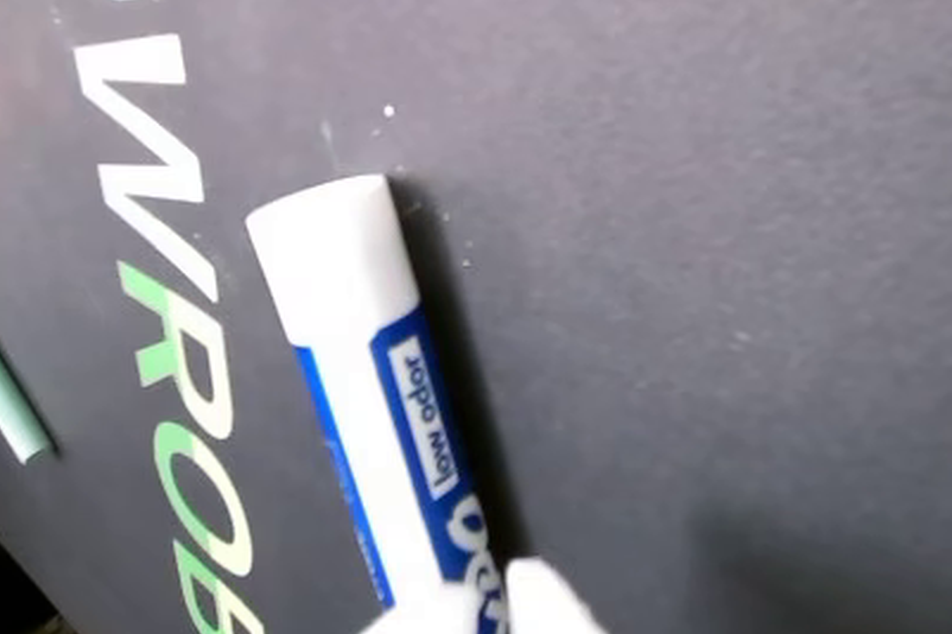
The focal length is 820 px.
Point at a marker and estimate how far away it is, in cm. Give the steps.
Location: (328, 243)
Edges: (348, 502), (466, 467)
Span in pixels = √((466 − 348)² + (502 − 467)²) = 123 px
True span ≈ 1.6 cm
Distance from the camera = focal length × true span ÷ span in pixels = 820 × 1.6 ÷ 123 = 10.7 cm
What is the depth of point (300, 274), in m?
0.100
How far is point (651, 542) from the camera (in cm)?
9.9
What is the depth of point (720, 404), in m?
0.086
